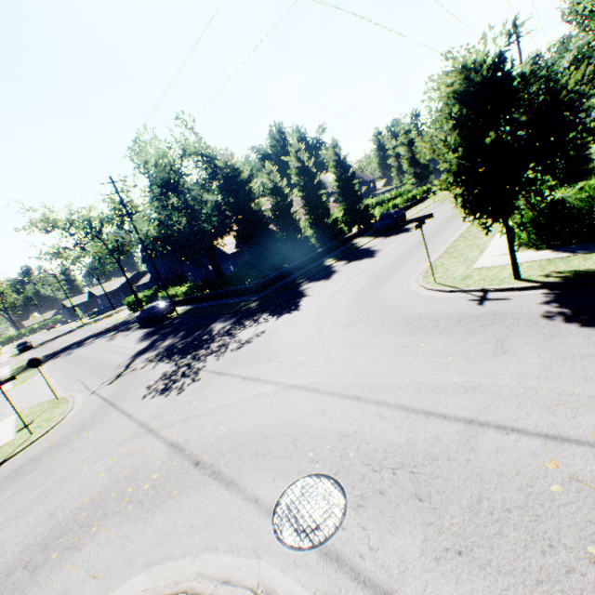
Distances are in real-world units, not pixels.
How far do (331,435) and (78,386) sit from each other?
15.9 m

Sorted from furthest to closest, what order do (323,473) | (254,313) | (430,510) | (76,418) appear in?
(254,313) → (76,418) → (323,473) → (430,510)

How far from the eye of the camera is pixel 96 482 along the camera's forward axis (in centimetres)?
689

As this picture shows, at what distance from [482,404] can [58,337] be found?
65407 millimetres

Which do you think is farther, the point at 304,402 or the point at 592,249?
the point at 592,249

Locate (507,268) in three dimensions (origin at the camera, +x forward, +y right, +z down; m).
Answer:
(9.76, 6.88, -0.96)

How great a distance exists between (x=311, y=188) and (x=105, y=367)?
22.2 metres

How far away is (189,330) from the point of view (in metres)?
18.9

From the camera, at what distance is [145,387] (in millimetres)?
11773

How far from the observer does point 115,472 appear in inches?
274

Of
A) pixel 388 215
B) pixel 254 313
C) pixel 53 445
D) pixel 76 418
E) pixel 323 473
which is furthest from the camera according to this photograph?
pixel 388 215

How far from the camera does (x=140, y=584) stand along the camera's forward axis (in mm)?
4164

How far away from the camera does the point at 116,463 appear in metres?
7.32

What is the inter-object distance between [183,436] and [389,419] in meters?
5.04

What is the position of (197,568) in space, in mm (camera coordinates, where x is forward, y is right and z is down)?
(4086, -1373, 3722)

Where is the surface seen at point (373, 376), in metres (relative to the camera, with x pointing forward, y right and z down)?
(6.85, 1.75, 1.83)

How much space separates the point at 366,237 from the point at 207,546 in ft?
91.9

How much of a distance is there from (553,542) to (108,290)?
8599cm

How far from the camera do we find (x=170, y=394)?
400 inches

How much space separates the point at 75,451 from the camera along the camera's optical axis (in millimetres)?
8719

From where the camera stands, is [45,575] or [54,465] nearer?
[45,575]

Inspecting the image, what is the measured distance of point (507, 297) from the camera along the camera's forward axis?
8195mm

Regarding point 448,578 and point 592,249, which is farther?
point 592,249
